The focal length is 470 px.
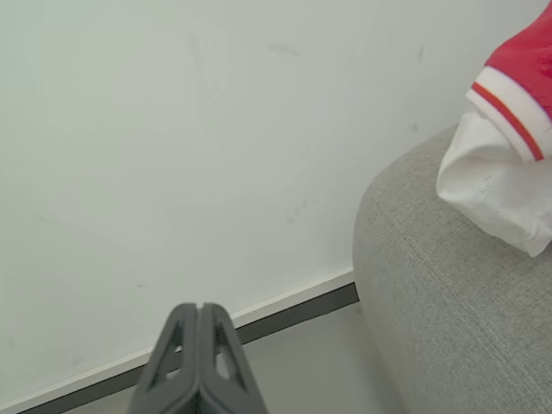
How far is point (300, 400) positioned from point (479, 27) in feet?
1.834

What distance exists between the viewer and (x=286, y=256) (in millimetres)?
777

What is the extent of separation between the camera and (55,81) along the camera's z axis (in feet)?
2.026

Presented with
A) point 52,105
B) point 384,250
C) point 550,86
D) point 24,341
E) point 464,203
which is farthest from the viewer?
point 24,341

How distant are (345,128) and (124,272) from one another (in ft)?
1.330

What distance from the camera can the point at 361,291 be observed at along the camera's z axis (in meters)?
0.497

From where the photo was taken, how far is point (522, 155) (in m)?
0.239

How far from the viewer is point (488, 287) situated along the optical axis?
299 mm

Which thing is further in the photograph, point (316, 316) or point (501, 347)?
point (316, 316)

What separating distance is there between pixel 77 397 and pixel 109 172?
47.3cm

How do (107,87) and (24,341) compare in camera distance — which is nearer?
(107,87)

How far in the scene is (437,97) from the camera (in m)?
0.708

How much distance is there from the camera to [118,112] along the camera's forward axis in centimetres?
64.5

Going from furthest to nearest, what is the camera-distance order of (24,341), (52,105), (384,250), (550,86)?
(24,341)
(52,105)
(384,250)
(550,86)

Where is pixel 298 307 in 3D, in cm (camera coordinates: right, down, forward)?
(3.7, 17.3, 81.1)

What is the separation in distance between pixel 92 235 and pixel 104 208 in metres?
0.052

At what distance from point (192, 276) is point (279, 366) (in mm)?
211

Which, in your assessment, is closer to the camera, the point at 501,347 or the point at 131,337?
the point at 501,347

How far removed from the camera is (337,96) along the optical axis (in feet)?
2.247

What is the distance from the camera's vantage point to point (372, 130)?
712 millimetres

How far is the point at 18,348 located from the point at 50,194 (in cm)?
32.2

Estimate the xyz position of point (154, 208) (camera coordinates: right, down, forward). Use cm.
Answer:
(-18.7, 0.1, 70.8)

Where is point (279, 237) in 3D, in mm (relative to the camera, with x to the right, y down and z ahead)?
(4, 49, 760)
